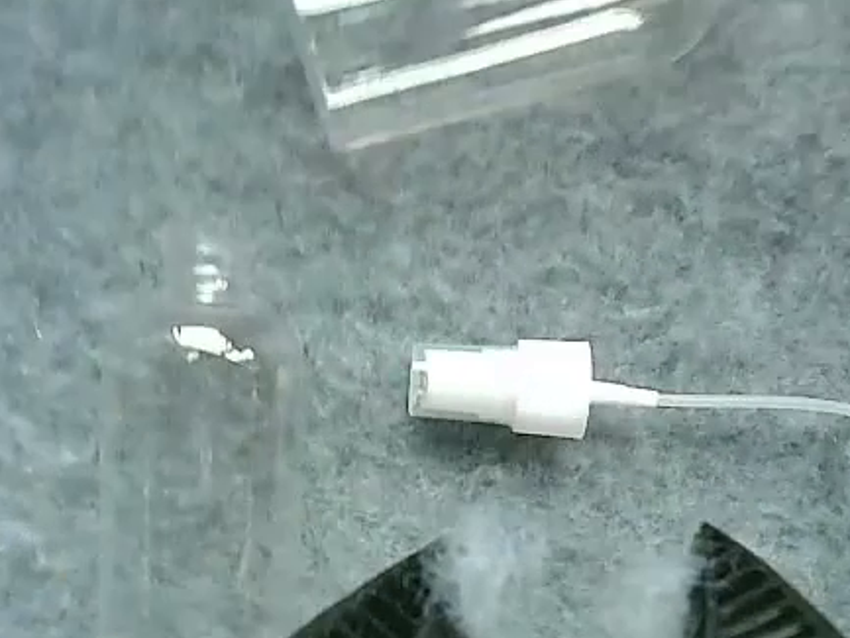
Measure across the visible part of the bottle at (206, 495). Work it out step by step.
Actual size ~ 4.6 cm
Edges: (100, 493), (298, 497)
Apparent size = sqrt((298 - 100)**2 + (497 - 493)**2) = 198 px
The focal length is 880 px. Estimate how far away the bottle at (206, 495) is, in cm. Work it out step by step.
Depth = focal length * actual size / apparent size = 880 * 4.6 / 198 = 20.4 cm
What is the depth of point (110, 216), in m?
0.208
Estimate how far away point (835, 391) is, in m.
0.227
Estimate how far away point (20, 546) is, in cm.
20.7
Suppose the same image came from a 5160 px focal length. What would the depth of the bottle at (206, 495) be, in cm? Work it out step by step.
Depth = focal length * actual size / apparent size = 5160 * 4.6 / 198 = 119.9 cm
